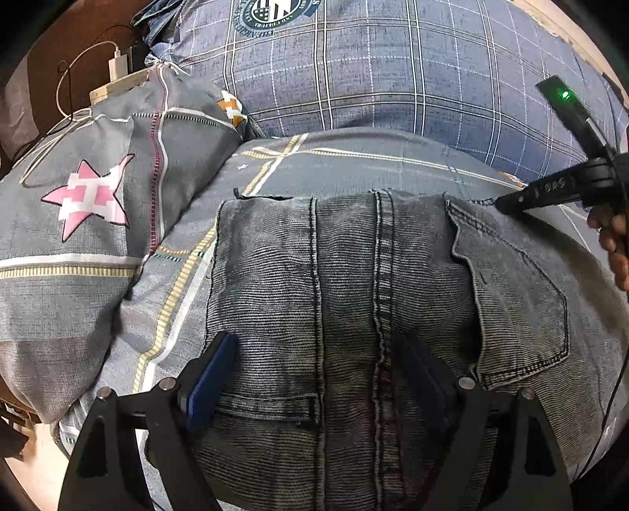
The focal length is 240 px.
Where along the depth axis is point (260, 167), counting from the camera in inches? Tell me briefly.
10.8 inches, roughly.
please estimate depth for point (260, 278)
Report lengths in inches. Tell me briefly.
Maybe 4.6 inches.
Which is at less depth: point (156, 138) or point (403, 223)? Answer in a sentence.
Point (403, 223) is the nearer one.
